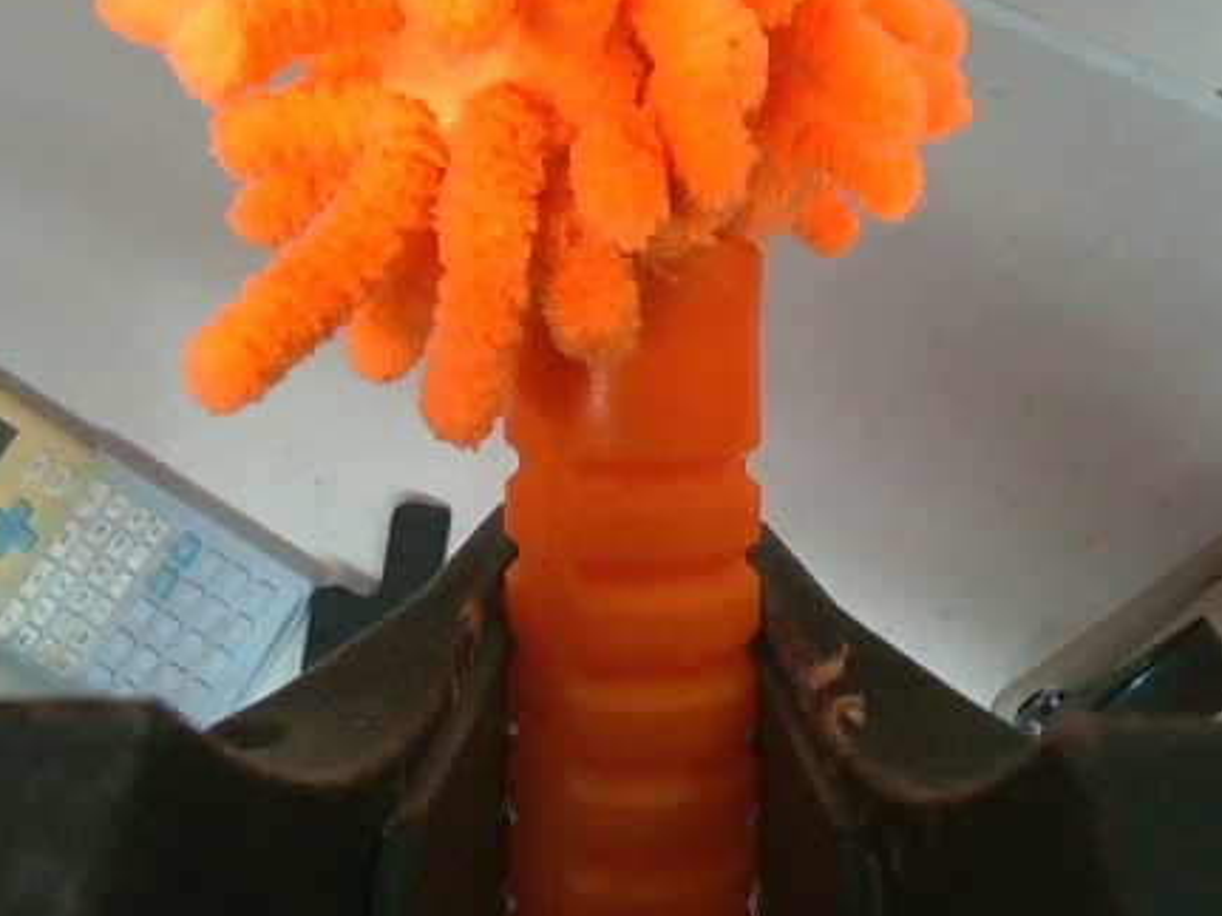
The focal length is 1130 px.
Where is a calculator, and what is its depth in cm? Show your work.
Pixel: (92, 571)
Opposite edges: (5, 666), (135, 456)
Size in the image = √((135 − 5)² + (666 − 456)²) = 247 px
Actual size ≈ 8.2 cm
Depth = focal length × actual size / size in the image = 1130 × 8.2 / 247 = 37.5 cm
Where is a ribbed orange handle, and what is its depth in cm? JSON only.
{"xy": [633, 509], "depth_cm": 10.2}
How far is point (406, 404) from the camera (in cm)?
42.1
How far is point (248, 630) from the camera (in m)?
0.39
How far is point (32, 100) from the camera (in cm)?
44.4
